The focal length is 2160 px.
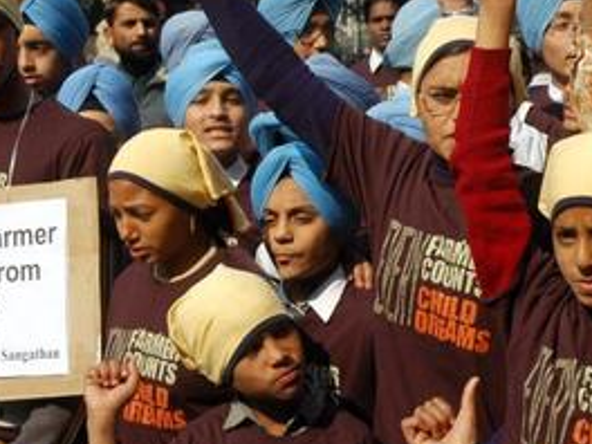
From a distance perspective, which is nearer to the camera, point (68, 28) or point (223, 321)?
point (223, 321)

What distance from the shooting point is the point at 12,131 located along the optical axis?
18.5 feet

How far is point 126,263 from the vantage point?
234 inches

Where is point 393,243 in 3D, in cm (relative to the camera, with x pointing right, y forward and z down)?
(23, 500, 5)

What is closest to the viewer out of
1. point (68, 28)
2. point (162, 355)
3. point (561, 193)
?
point (561, 193)

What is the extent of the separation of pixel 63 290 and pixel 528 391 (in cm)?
140

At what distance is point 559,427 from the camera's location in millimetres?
4287

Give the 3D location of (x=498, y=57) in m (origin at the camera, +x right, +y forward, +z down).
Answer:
(0.43, 4.57, -0.35)

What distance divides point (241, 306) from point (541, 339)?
808 mm

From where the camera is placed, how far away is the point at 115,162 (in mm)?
5488

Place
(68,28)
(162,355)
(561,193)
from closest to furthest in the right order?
1. (561,193)
2. (162,355)
3. (68,28)

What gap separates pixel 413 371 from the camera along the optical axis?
16.3 ft

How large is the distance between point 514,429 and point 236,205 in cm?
142

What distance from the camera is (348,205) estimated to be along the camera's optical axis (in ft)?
18.0

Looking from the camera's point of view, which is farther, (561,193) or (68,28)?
(68,28)

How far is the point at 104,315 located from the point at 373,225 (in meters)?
0.85

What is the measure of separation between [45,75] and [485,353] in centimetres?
310

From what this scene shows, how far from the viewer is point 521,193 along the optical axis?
4.61 m

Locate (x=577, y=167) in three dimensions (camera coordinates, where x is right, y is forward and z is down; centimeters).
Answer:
(57, 432, -11)

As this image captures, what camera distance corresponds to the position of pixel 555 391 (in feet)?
14.1

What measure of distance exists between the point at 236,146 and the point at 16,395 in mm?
1543

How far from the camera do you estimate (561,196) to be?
434 centimetres
